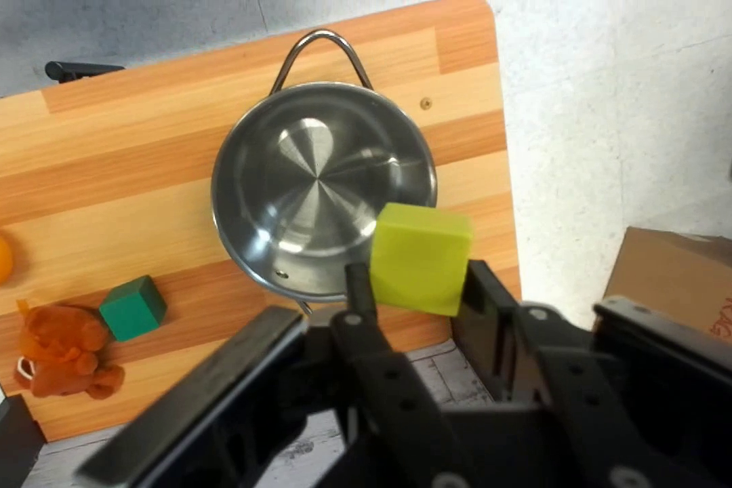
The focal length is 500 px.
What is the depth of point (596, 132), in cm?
88.6
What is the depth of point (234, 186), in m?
0.294
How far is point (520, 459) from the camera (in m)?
0.083
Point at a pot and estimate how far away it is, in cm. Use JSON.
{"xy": [316, 182], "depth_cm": 32.7}
